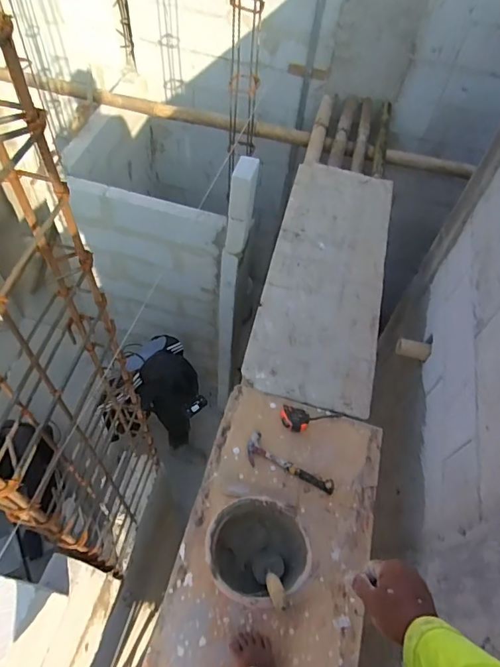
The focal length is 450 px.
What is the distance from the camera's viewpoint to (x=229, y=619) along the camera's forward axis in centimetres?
113.8

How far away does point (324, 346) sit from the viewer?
161.9cm

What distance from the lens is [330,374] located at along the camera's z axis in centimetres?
155.9

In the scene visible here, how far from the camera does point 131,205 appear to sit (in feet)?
7.184

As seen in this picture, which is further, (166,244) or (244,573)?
(166,244)

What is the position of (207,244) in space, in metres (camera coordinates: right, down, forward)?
(-0.215, -0.444, 2.269)

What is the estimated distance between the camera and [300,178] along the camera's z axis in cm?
215.4

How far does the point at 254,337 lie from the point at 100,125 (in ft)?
5.392

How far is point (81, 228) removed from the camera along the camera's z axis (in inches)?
98.80

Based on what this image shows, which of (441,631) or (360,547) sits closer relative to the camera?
(441,631)

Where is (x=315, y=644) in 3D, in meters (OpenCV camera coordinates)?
(0.164, 0.773, 1.125)

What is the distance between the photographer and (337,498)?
1.327 meters

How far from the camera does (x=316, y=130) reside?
2.458 meters

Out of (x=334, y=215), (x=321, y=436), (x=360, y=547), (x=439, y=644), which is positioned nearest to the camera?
(x=439, y=644)

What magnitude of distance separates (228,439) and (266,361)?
308 mm

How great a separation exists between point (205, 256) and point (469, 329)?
1.415 m

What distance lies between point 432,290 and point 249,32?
1173mm

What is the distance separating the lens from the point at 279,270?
1.790 metres

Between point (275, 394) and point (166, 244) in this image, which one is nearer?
point (275, 394)

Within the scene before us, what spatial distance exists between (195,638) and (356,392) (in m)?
0.851

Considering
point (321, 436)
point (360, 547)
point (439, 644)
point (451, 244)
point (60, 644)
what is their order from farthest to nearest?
point (451, 244) → point (321, 436) → point (360, 547) → point (60, 644) → point (439, 644)

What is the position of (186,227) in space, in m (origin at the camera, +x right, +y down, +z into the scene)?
(-0.314, -0.520, 2.222)

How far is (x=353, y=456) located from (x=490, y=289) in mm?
637
